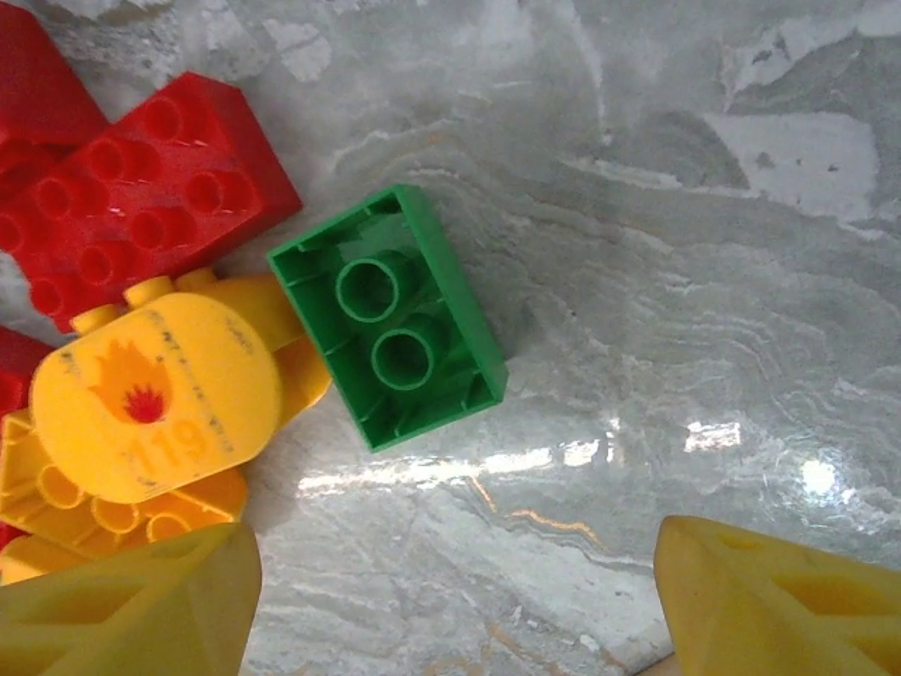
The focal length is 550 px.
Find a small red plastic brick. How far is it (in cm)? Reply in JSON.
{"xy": [183, 182], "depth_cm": 11.7}
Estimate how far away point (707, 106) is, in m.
0.112
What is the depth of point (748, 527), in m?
0.133
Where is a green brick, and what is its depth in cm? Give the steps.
Location: (373, 282)
Edges: (322, 355), (467, 283)
Apparent size = sqrt((467 - 322)^2 + (355 - 283)^2) = 162 px
Actual size ≈ 3.5 cm
Distance = focal length * actual size / apparent size = 550 * 3.5 / 162 = 11.9 cm
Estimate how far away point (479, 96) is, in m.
0.119
